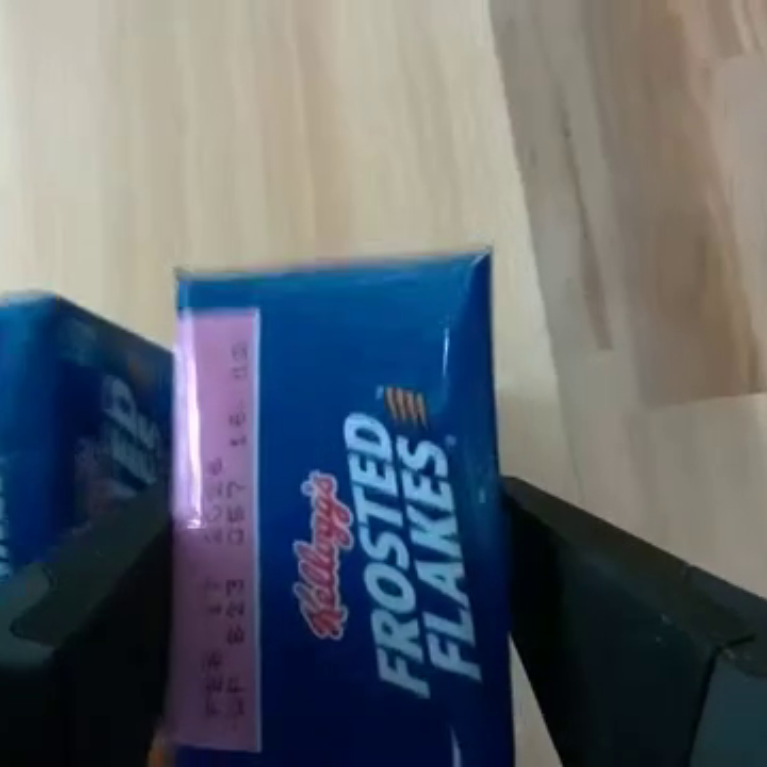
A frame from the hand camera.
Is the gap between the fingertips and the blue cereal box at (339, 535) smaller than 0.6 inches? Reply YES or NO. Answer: NO.
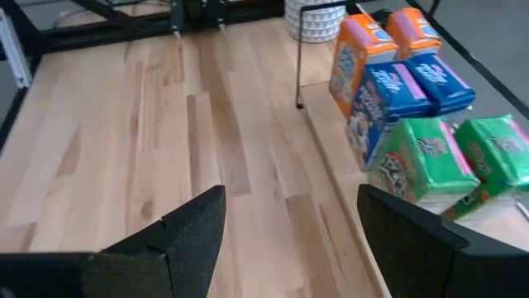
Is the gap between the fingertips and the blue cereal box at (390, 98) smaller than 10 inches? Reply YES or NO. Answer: YES.
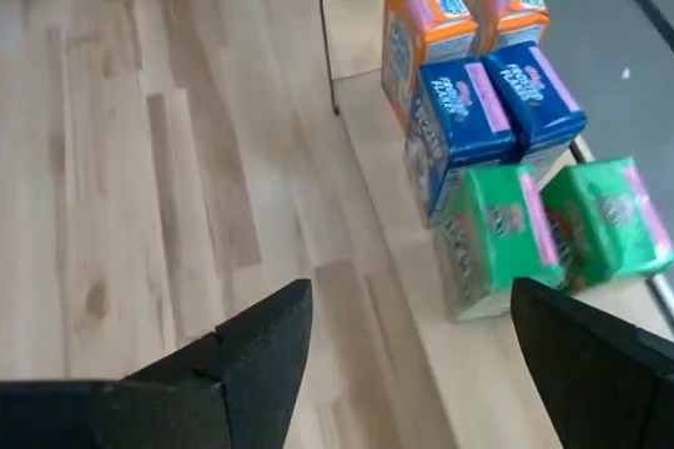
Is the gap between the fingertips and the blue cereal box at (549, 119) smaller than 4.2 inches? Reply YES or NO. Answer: NO.
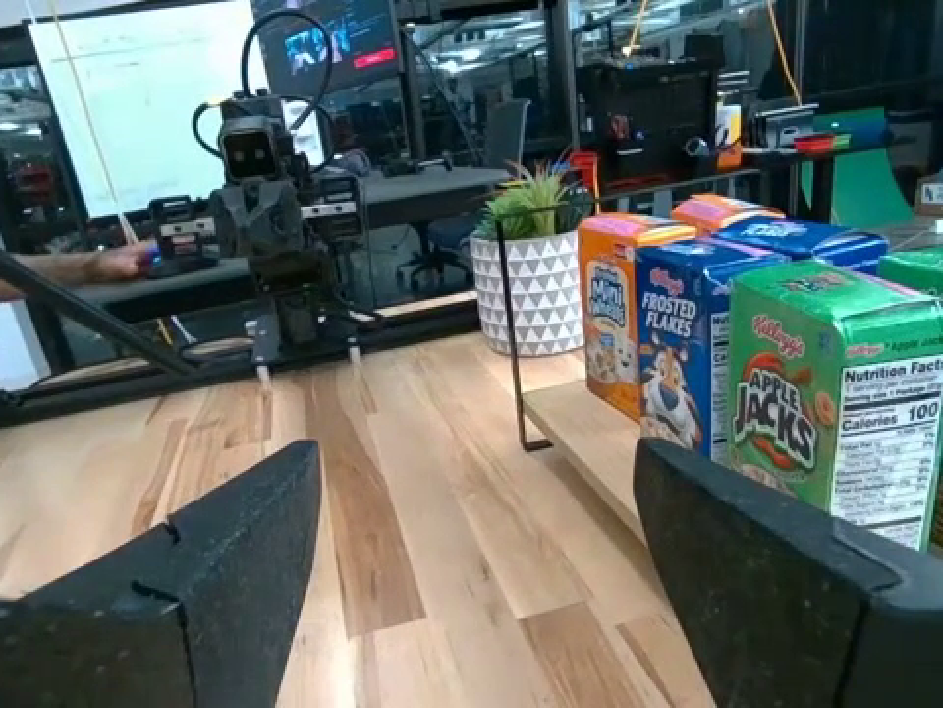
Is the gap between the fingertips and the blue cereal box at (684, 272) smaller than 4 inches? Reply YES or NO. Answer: NO.
